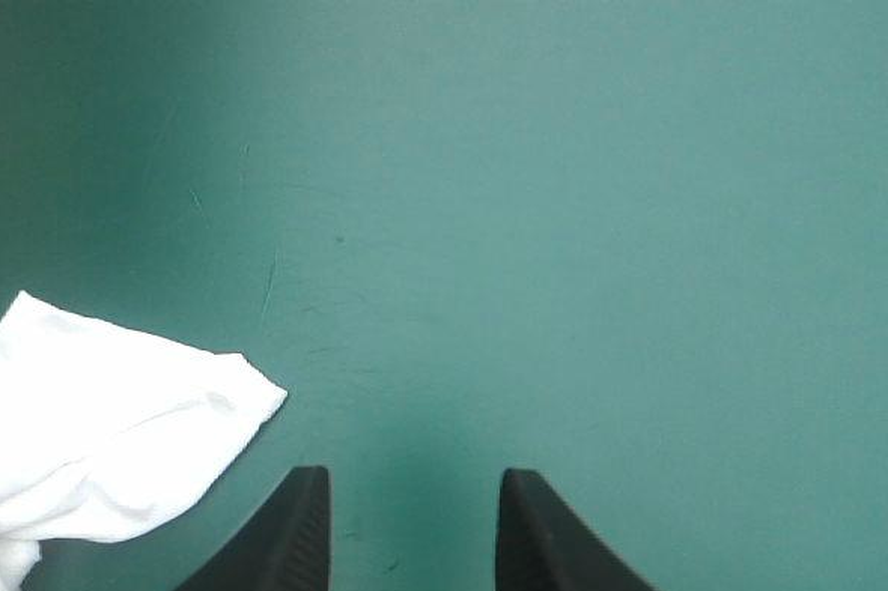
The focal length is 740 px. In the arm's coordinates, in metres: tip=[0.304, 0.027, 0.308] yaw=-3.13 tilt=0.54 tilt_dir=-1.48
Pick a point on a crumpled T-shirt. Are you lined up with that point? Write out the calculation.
Crumpled T-shirt: at (92, 429)
Spot straight below the gripper: (428, 481)
Gap right in the picture ≈ -0.157 m
Gap up in the picture ≈ 0.022 m
Picture right, in the arm's axes = (cos(yaw), sin(yaw)) = (cos(-3.13), sin(-3.13)) = (-1.000, -0.012)
Picture up, in the arm's axes = (-sin(yaw), cos(yaw)) = (0.012, -1.000)
Move = gap right × picture right + gap up × picture up = -0.157 × (-1.000, -0.012) + 0.022 × (0.012, -1.000) = (0.157, -0.020) m
Goal = tip + move = (0.304, 0.027) + (0.157, -0.020) = (0.461, 0.007) m
Distance to move = √(0.157² + (-0.020)²) = 0.158 m
Lined up (within 0.02 m)? 0.158 ≥ 0.02, so no
